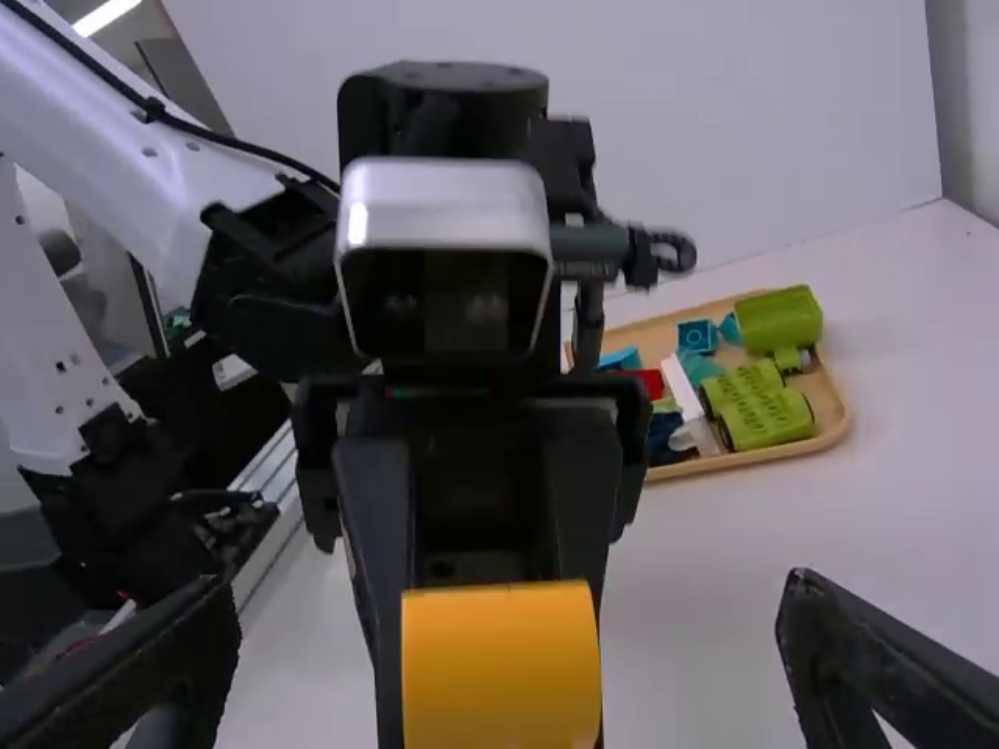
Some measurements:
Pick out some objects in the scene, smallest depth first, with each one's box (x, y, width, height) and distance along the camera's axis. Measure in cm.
green toy block: [716, 387, 102, 66]; 43.3 cm
green toy block: [698, 359, 87, 59]; 47.4 cm
green toy block: [773, 348, 28, 25]; 49.5 cm
green toy block: [734, 284, 89, 72]; 50.3 cm
white plastic piece: [660, 354, 61, 103]; 51.5 cm
teal toy block: [677, 350, 49, 42]; 54.1 cm
teal toy block: [718, 312, 23, 33]; 57.3 cm
teal toy block: [677, 320, 41, 36]; 58.3 cm
wooden tray: [603, 290, 248, 194]; 65.8 cm

